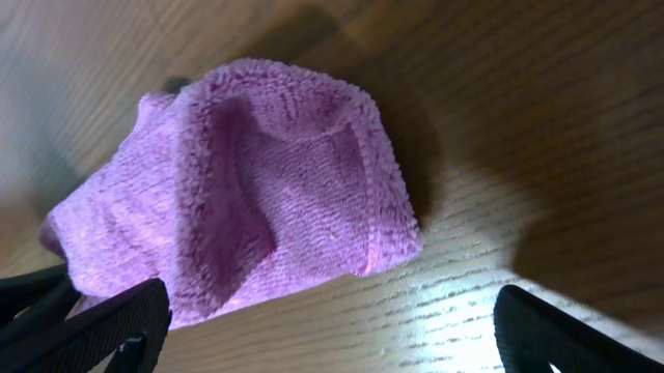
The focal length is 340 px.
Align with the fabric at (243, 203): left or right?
left

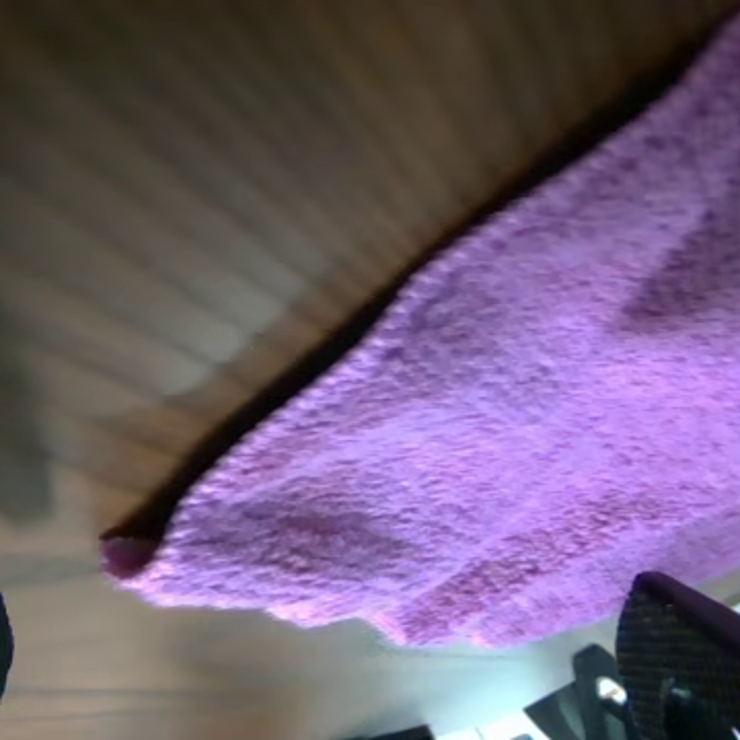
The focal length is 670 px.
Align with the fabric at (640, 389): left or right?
right

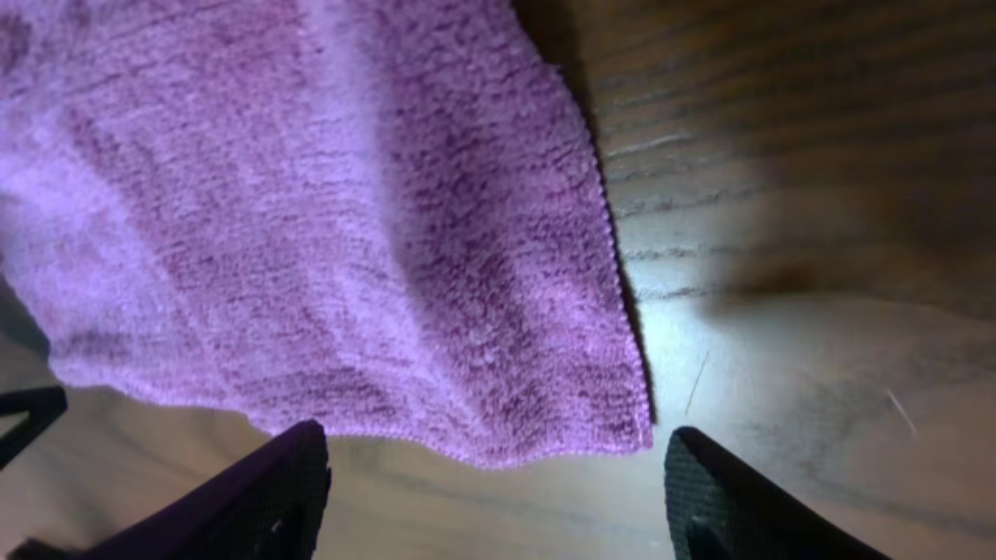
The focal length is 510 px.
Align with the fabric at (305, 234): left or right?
left

